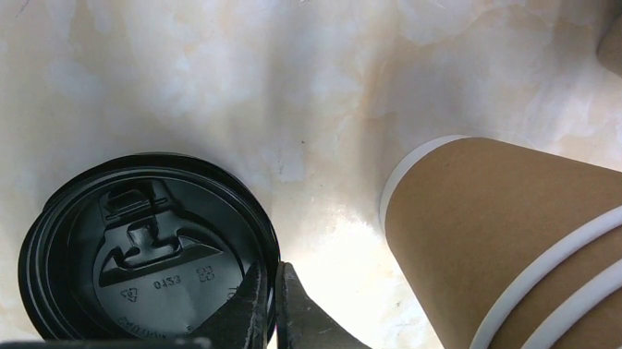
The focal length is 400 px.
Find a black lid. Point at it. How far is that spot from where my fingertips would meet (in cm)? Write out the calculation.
Where the fingertips would meet: at (272, 273), depth ≈ 14.9 cm
Black lid: at (150, 234), depth ≈ 14.8 cm
Forward = object depth − fingertip depth = 14.8 − 14.9 = -0.1 cm
Right of the fingertips ≈ -4.6 cm
Down from the fingertips ≈ -1.4 cm
Straight-line distance = √(forward² + right² + down²) = √((-0.1)² + (-4.6)² + (-1.4)²) = 4.8 cm
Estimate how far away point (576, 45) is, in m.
0.162
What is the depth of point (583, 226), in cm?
8.7
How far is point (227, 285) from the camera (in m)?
0.156
